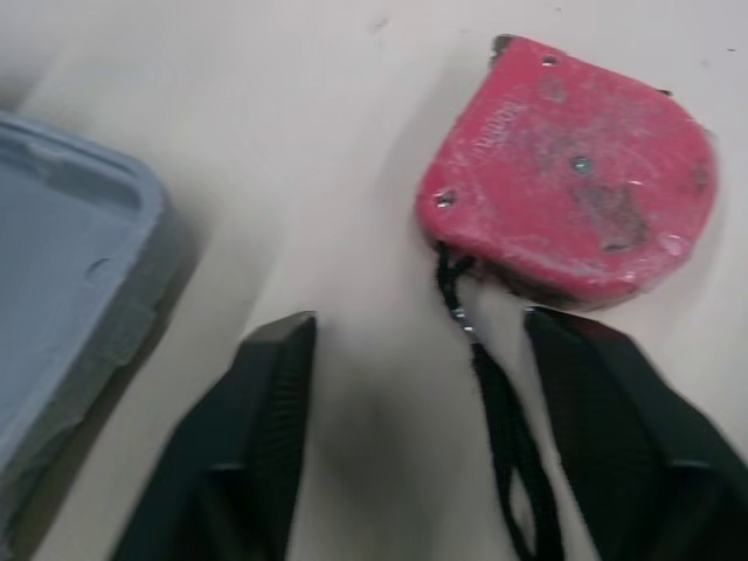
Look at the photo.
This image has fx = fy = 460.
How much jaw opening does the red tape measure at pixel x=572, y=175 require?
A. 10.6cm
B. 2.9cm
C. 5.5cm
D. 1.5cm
C
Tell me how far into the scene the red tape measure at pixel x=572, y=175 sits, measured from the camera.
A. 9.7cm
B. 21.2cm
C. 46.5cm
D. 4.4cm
A
